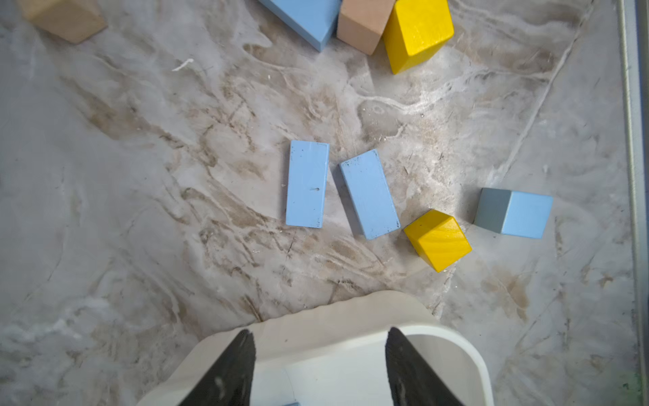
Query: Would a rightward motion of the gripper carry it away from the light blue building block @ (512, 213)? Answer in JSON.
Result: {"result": false}
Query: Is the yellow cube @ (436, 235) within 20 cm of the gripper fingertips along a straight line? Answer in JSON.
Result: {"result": true}
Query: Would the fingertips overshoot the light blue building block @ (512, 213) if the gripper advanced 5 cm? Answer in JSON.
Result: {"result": false}
